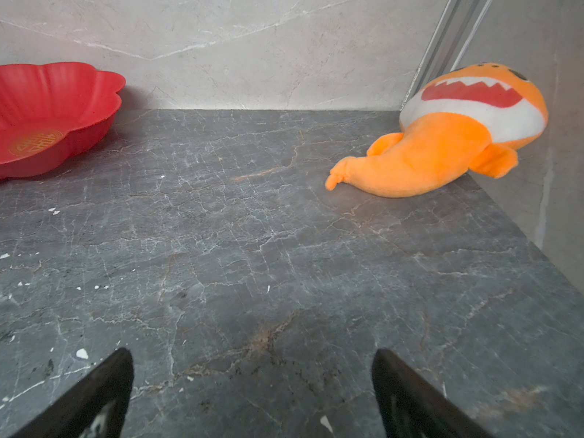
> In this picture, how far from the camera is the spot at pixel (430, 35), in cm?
Approx. 39.2 centimetres.
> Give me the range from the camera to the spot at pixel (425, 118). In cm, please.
Approx. 27.2 centimetres.
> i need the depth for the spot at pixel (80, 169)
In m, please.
Approx. 0.253 metres.
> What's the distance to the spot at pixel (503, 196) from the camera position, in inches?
Approx. 13.1 inches.
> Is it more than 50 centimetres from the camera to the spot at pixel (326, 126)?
No.
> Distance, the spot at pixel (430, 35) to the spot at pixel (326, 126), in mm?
Approx. 192 millimetres.
